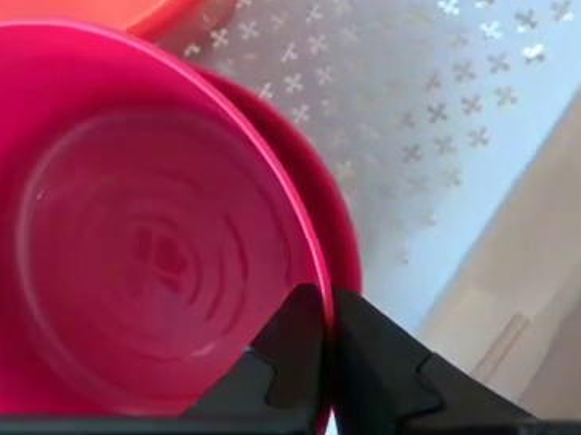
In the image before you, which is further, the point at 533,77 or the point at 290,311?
the point at 533,77

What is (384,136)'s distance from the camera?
18.2 cm

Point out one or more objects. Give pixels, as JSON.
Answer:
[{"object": "red mini bowl", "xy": [72, 235]}]

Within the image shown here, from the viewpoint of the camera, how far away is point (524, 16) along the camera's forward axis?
0.175 meters

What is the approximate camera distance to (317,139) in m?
0.186

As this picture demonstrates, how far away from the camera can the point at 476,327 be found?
1.068ft

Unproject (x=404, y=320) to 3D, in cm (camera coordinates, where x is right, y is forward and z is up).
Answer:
(4.0, 18.3, -3.6)

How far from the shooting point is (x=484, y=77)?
177mm

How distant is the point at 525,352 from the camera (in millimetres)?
321

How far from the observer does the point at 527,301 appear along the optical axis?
12.62 inches

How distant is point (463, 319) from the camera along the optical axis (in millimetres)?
327

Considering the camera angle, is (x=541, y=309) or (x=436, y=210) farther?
(x=541, y=309)

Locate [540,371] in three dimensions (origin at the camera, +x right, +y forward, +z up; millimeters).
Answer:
(155, 320, -96)

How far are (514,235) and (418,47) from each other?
7.23 inches

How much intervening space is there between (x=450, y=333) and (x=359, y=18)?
218 mm

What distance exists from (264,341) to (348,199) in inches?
4.47

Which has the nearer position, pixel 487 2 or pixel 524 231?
pixel 487 2

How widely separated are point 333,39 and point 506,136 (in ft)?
0.225
